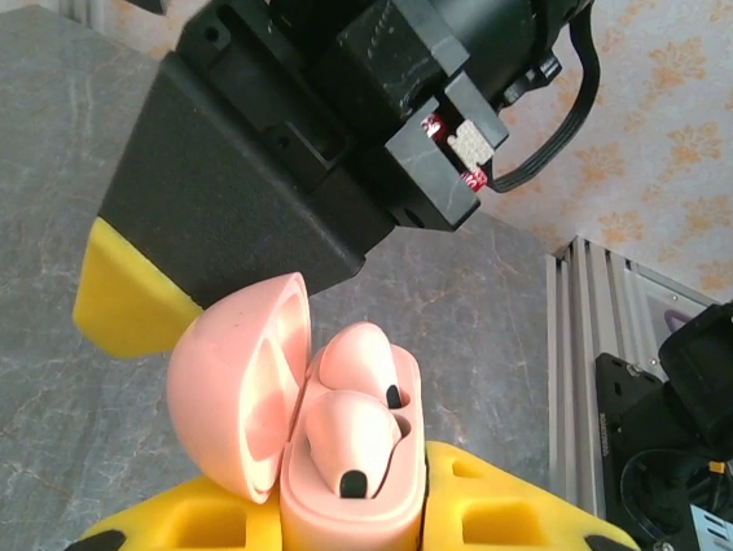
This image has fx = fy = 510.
### Which one is more in the foreground, the pink charging case at x=351, y=507 or point x=405, y=201?
The pink charging case at x=351, y=507

### From where the camera sits, does point x=7, y=484 lie nearer than point x=433, y=158?
No

### camera to point x=605, y=441 distance pls
I need it in cm.
~43.2cm

### What's the range from the camera to point x=477, y=388, in cm?
~42.8cm

### Pick the nearer of point x=176, y=141 and point x=70, y=412.
Point x=176, y=141

